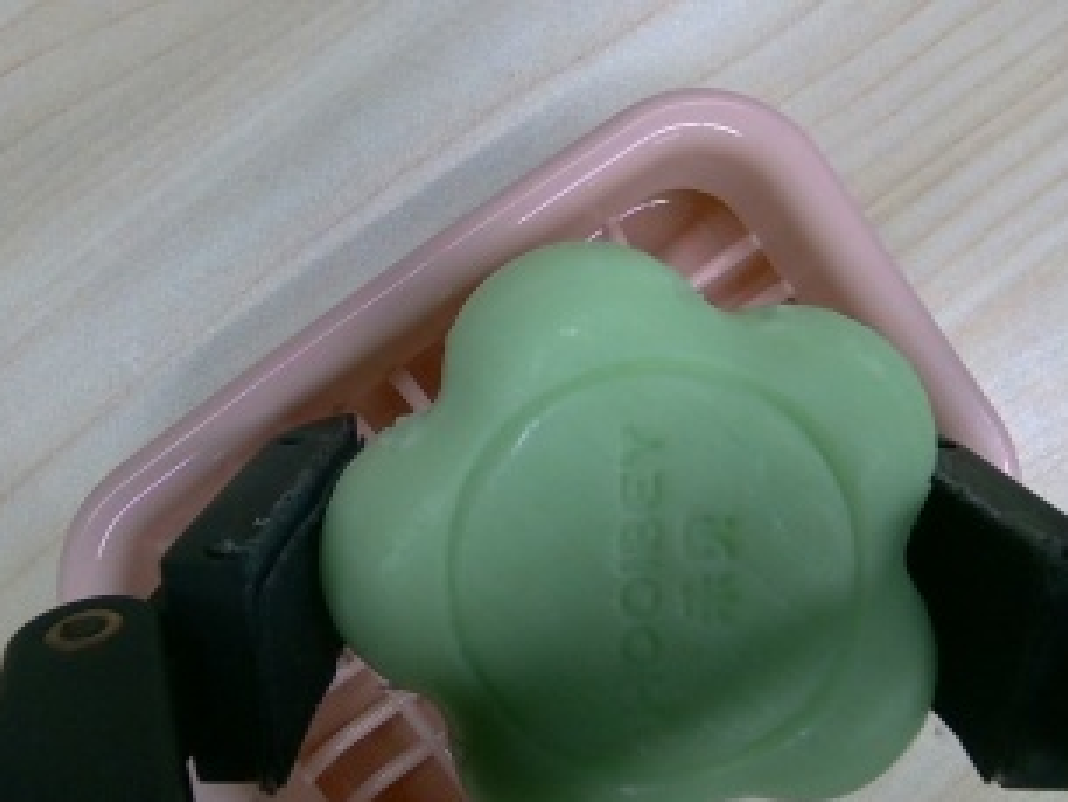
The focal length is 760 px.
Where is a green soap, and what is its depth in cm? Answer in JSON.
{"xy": [614, 534], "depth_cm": 7.0}
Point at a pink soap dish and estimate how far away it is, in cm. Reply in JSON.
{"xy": [702, 183], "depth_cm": 11.3}
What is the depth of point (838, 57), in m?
0.135
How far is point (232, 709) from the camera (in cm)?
6.7
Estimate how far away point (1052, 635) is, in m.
0.066
